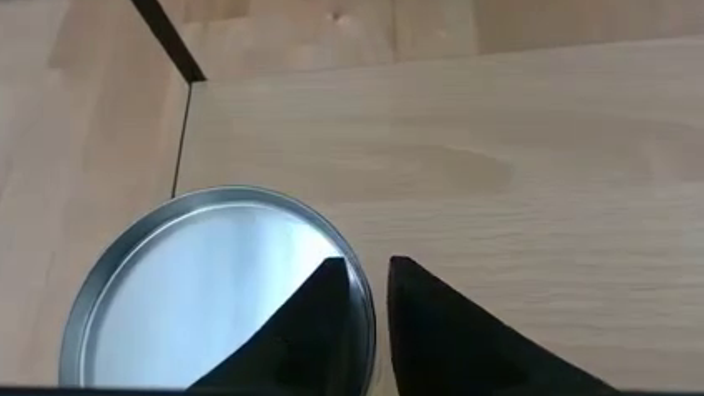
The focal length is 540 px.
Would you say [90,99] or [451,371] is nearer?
[451,371]

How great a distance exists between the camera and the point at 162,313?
0.117 m

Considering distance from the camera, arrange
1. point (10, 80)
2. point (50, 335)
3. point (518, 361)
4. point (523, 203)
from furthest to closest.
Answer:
point (10, 80) > point (50, 335) > point (523, 203) > point (518, 361)

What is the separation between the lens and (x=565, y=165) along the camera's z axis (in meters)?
0.223

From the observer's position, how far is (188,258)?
12.1 cm

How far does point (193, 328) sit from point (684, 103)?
0.215 m

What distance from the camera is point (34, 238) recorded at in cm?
29.0

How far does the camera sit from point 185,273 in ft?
0.393

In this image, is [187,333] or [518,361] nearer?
[518,361]

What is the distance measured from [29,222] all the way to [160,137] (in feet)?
0.291

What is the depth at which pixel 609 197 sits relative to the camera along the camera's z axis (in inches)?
8.47

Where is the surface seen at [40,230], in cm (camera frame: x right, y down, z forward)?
(-17.6, 1.8, 29.2)

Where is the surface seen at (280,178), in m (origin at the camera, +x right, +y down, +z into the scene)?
(-0.032, -0.009, 0.236)

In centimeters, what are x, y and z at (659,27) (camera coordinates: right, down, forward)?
(16.6, -9.3, 30.0)

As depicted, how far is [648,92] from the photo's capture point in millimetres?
232

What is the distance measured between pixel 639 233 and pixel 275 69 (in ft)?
0.692

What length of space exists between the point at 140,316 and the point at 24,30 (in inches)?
13.57

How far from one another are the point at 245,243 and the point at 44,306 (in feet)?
0.683

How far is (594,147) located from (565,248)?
4.7 cm

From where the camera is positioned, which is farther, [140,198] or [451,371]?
[140,198]

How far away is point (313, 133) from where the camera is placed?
24.4 cm

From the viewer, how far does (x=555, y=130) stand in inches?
9.04

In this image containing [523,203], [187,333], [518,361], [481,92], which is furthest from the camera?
[481,92]
